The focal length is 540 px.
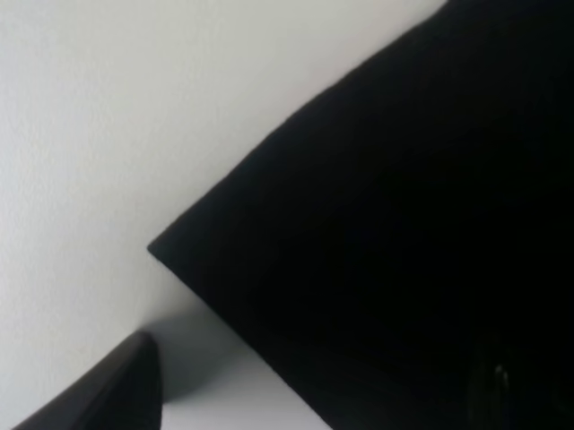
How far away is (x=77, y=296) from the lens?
126 mm

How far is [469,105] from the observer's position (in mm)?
110

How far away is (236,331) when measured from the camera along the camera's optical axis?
0.405 feet

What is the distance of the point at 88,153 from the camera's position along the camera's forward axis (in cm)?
11.6

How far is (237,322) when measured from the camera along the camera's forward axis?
0.122 metres

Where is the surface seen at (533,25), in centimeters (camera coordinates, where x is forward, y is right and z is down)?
(10.6, 4.7, -3.6)

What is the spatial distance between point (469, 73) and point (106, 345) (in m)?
0.100

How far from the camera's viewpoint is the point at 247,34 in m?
0.111

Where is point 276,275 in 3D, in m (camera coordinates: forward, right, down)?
(0.119, -0.002, 0.014)

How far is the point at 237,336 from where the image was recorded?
0.415 ft

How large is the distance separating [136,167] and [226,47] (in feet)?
0.104

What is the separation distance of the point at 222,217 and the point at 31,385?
65 millimetres

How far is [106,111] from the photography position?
0.114 metres

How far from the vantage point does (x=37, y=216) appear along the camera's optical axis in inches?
4.73

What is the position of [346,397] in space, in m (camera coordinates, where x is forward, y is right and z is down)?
(0.124, 0.014, 0.042)

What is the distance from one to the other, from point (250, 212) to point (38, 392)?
0.232ft

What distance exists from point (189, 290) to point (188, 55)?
5.1 cm
